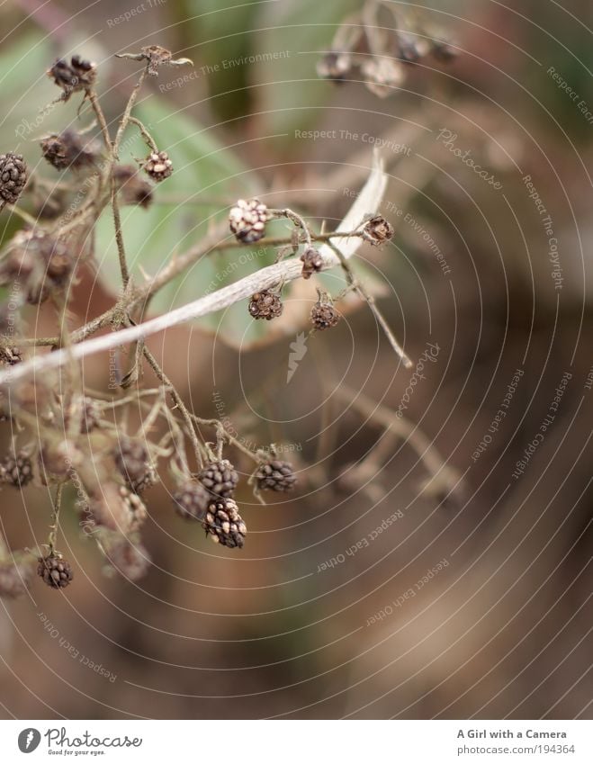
Please work out how wide the green leaf @ (175, 217) is. In millimetres, please. Reply in plain English. Answer: The estimated width of the green leaf @ (175, 217) is 48 mm.
Between the shriveled blackberry @ (69, 150) and the green leaf @ (175, 217), what's closest to the camera? Reply in plain English. Answer: Between the shriveled blackberry @ (69, 150) and the green leaf @ (175, 217), the one that comes first in depth is the shriveled blackberry.
Give me a length estimate for the shriveled blackberry @ (69, 150). In millimetres, please. Reply in plain English. Answer: Lengthwise, the shriveled blackberry @ (69, 150) comes in at around 13 mm.
Looking at the picture, what's the actual width of the shriveled blackberry @ (69, 150) (millimetres)? Reply in plain English. Answer: Measured across, the shriveled blackberry @ (69, 150) comes to 9 mm.
Determine whether the thorny stem @ (170, 275) or the cluster of dried berries @ (381, 53) is closer to the camera. Reply in plain English. Answer: Checking the thorny stem @ (170, 275) against the cluster of dried berries @ (381, 53), the one with less depth is the thorny stem.
In the actual world, the cluster of dried berries @ (381, 53) is how far from the shriveled blackberry @ (69, 150) (millimetres)? Reply in plain English. Answer: From the cluster of dried berries @ (381, 53) to the shriveled blackberry @ (69, 150) it is 109 mm.
